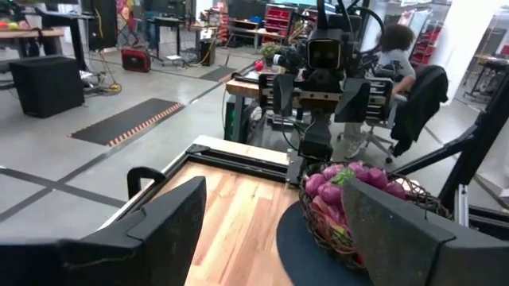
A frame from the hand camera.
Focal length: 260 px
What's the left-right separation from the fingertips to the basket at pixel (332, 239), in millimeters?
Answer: right 133
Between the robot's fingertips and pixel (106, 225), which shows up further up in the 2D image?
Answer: the robot's fingertips
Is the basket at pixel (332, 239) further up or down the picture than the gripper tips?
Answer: down
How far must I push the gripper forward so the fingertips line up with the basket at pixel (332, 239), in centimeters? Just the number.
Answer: 29.8
